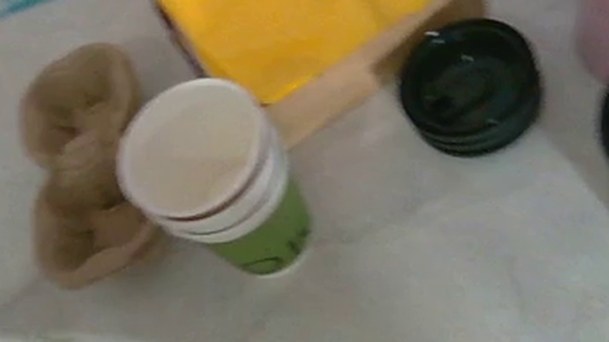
Q: How wide is the loose black lid at (469, 86) where the fingers would close on it?
A: around 8.6 centimetres
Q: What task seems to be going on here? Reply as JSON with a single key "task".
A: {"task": "handling or packing takeaway coffee supplies"}
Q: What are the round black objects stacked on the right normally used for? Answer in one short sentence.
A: They are used to cover drinks so they don't spill.
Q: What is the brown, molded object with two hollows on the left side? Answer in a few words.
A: a two-cup drink carrier
